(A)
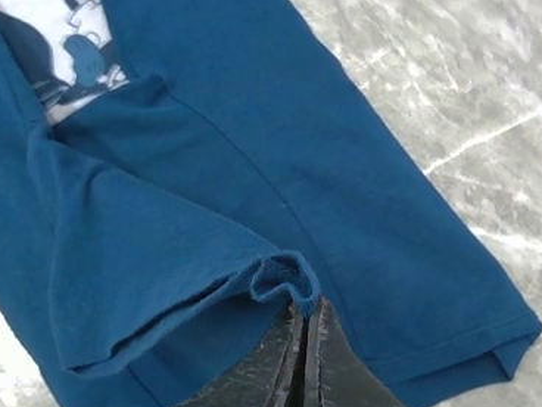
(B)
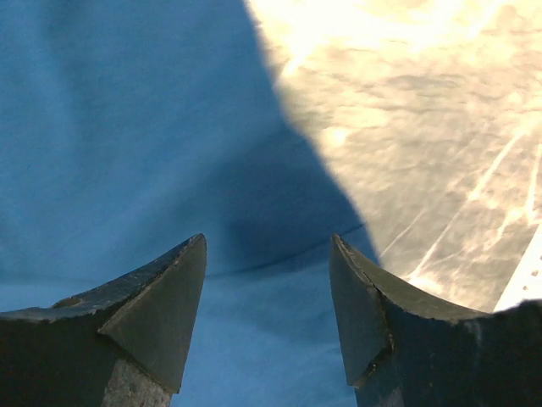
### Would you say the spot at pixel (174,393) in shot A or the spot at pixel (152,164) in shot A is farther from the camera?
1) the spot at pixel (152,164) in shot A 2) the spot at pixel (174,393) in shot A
1

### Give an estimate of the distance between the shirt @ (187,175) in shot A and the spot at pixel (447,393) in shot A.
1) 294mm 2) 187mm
2

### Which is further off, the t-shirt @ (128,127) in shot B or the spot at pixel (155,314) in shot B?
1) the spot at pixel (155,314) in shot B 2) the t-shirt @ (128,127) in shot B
2

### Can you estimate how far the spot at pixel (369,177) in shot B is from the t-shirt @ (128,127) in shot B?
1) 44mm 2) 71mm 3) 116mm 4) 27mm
3

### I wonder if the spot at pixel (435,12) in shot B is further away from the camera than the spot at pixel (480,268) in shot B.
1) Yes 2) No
2

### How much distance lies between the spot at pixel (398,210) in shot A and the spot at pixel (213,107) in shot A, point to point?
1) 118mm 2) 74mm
1

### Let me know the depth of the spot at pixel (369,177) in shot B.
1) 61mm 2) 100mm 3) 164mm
3

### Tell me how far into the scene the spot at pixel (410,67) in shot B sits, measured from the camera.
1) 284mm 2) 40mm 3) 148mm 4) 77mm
3

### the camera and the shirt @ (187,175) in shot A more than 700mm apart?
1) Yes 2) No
2

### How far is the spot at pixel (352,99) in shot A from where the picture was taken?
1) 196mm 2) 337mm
2

